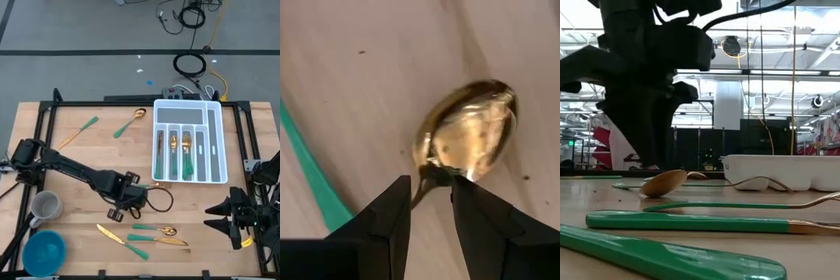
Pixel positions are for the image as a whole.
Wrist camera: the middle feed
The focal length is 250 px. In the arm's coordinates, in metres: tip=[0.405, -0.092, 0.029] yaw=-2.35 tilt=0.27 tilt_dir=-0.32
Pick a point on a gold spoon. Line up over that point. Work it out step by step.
Gold spoon: at (467, 134)
Where the gripper would land: (437, 177)
Offset right in the picture ≈ 0.014 m
Offset up in the picture ≈ 0.023 m
Picture right, in the arm's axes = (cos(yaw), sin(yaw)) = (cos(-2.35), sin(-2.35)) = (-0.703, -0.711)
Picture up, in the arm's axes = (-sin(yaw), cos(yaw)) = (0.711, -0.703)
Move = offset right * picture right + offset up * picture up = 0.014 * (-0.703, -0.711) + 0.023 * (0.711, -0.703) = (0.007, -0.026) m
Goal = tip + move = (0.405, -0.092) + (0.007, -0.026) = (0.412, -0.118) m
Length of the move = sqrt(0.007^2 + (-0.026)^2) = 0.027 m
Lined up before the move (within 0.02 m)? 0.027 >= 0.02, so no
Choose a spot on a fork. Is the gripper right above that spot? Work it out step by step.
Fork: at (300, 151)
Where the gripper would land: (437, 177)
Offset right in the picture ≈ -0.078 m
Offset up in the picture ≈ 0.011 m
Picture right, in the arm's axes = (cos(yaw), sin(yaw)) = (cos(-2.35), sin(-2.35)) = (-0.703, -0.711)
Picture up, in the arm's axes = (-sin(yaw), cos(yaw)) = (0.711, -0.703)
Move = offset right * picture right + offset up * picture up = -0.078 * (-0.703, -0.711) + 0.011 * (0.711, -0.703) = (0.063, 0.048) m
Goal = tip + move = (0.405, -0.092) + (0.063, 0.048) = (0.468, -0.044) m
Length of the move = sqrt(0.063^2 + 0.048^2) = 0.079 m
Lined up (within 0.02 m)? 0.079 >= 0.02, so no
